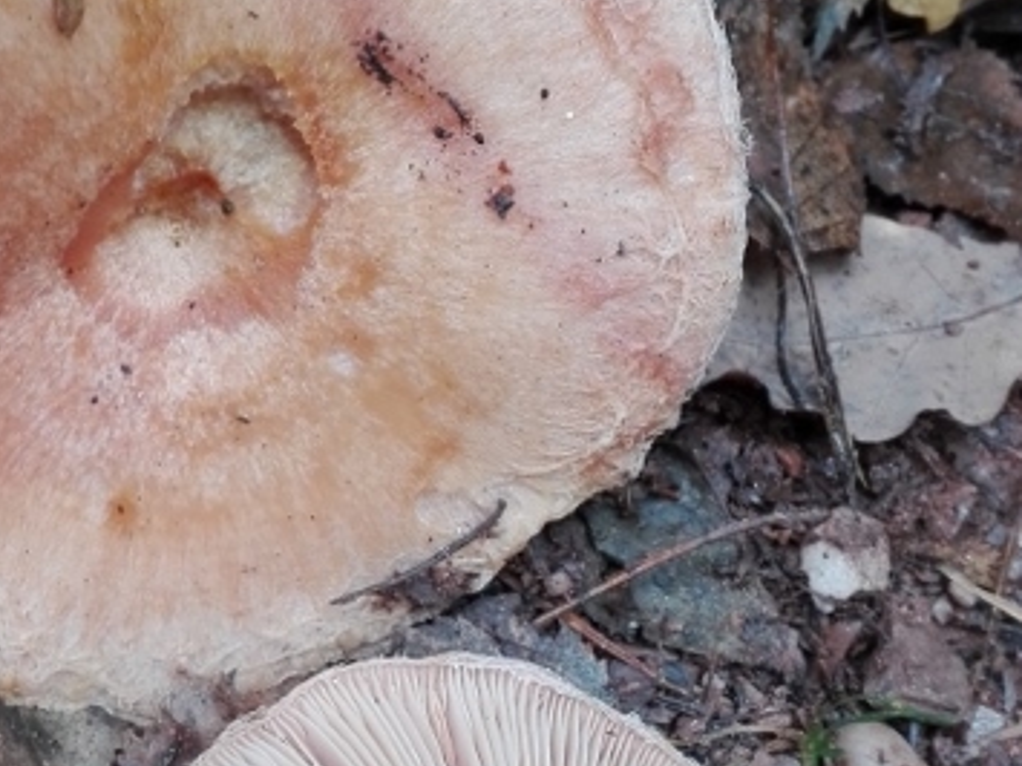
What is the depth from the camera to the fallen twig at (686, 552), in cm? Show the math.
Opposite edges: (537, 617), (821, 509)
True size across the view ≈ 5.2 cm
Apparent size = √((821 − 537)² + (617 − 509)²) = 304 px
Focal length ≈ 1650 px
Depth = focal length × true size ÷ apparent size = 1650 × 5.2 ÷ 304 = 28.2 cm
